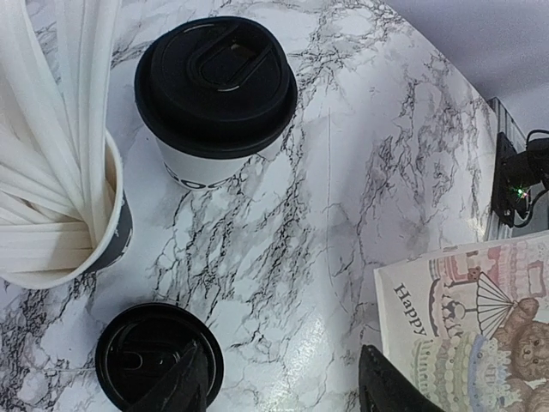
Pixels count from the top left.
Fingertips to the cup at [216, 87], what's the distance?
11.9 centimetres
